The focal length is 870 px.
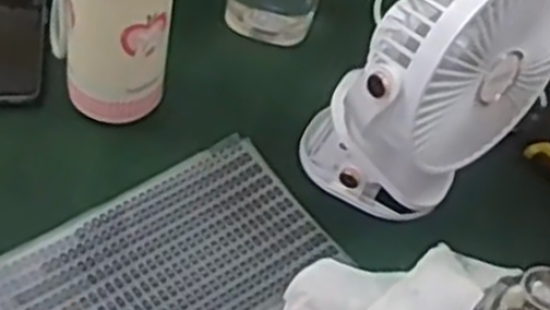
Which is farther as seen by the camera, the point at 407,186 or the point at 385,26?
the point at 407,186

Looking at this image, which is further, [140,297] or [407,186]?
[407,186]

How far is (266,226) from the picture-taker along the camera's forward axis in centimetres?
61.6

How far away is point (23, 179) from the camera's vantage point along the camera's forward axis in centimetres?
62.3

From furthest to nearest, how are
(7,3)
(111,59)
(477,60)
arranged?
(7,3) → (111,59) → (477,60)

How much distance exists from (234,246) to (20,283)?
0.15 meters

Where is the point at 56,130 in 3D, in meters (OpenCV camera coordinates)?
(-0.168, -0.019, 0.656)

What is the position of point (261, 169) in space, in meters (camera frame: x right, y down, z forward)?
(-0.011, 0.011, 0.643)

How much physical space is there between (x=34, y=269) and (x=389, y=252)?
244mm

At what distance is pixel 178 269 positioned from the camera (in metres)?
0.59

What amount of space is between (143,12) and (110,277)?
0.586ft

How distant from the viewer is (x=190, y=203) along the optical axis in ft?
2.03

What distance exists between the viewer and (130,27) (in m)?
0.58

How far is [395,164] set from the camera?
63.1 cm

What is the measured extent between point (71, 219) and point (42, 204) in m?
0.03

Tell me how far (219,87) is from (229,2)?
76 mm

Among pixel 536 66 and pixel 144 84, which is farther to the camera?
pixel 144 84

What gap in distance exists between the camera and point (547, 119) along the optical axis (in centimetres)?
72.2

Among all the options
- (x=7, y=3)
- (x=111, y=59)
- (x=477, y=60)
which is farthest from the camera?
(x=7, y=3)

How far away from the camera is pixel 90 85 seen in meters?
0.63

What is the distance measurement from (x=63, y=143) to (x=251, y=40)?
19.9 cm

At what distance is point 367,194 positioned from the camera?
25.08 inches

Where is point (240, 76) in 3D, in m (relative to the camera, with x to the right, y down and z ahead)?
(-0.029, -0.066, 0.736)
